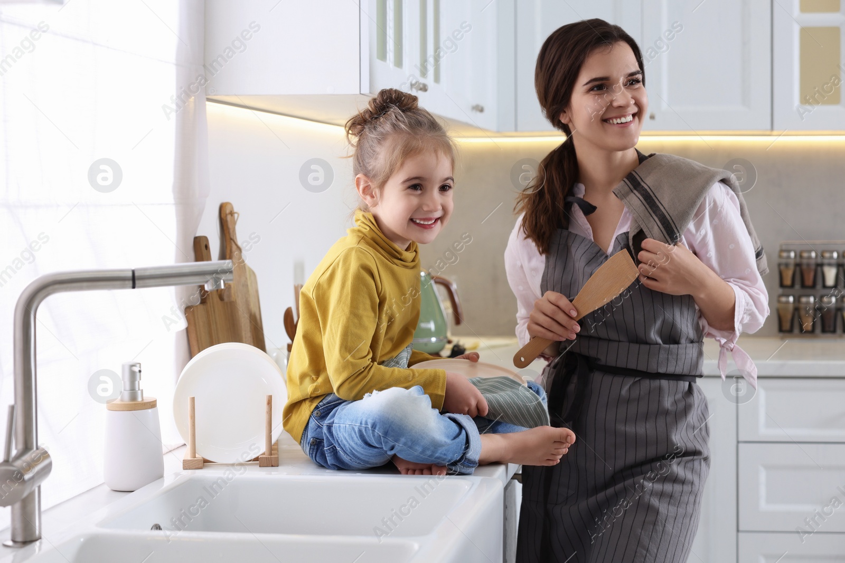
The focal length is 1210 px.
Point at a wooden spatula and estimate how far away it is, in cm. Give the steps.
Position in the image: (589, 298)
Edge pixels: (515, 365), (632, 260)
Apparent size = √((632 - 515)² + (365 - 260)²) = 157 px
Actual size ≈ 27.2 cm
Distance = focal length · actual size / apparent size = 1210 · 27.2 / 157 = 209.6 cm
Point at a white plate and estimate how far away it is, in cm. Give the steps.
Position in the image: (230, 401)
Edge pixels: (221, 461), (238, 342)
Apparent size = √((238 - 221)² + (461 - 342)²) = 120 px
Actual size ≈ 20.9 cm
Distance = focal length · actual size / apparent size = 1210 · 20.9 / 120 = 210.7 cm
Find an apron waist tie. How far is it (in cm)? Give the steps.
Position in the image: (582, 380)
Edge pixels: (548, 392), (695, 377)
Apparent size = √((695 - 548)² + (392 - 377)²) = 148 px
Actual size ≈ 27.5 cm
Distance = focal length · actual size / apparent size = 1210 · 27.5 / 148 = 224.8 cm
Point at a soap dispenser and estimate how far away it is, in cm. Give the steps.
Position in the image: (132, 436)
Edge pixels: (132, 489), (133, 361)
Apparent size = √((133 - 132)² + (489 - 361)²) = 128 px
Actual size ≈ 20.4 cm
Distance = focal length · actual size / apparent size = 1210 · 20.4 / 128 = 192.8 cm
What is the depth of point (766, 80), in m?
3.271
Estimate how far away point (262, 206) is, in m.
2.629
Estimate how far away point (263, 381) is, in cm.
210.6
